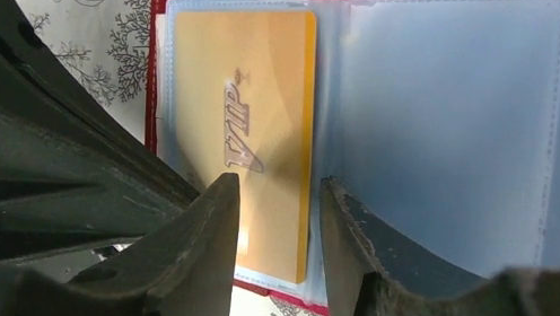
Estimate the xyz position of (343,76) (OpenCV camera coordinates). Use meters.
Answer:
(0.019, -0.024, 0.141)

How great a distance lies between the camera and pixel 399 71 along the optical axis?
13.2cm

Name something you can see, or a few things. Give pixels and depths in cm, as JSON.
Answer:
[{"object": "gold VIP card", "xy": [244, 110], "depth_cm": 15.9}]

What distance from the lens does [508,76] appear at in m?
0.118

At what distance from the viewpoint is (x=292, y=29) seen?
14.5 centimetres

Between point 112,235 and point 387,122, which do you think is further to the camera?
point 112,235

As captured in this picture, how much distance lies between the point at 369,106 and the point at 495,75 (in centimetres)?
3.4

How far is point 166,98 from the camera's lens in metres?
0.174

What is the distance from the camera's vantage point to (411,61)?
0.130 metres

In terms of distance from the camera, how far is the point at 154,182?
0.155m

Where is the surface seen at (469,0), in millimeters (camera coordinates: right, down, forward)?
(47, -40, 120)

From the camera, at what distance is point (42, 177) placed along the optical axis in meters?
0.148

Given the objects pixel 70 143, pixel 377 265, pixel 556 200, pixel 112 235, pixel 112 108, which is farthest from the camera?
pixel 112 108

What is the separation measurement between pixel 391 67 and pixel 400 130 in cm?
1.8

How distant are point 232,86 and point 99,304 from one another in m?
0.121

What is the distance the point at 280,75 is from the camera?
15.0cm

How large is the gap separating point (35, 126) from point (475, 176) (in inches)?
4.66
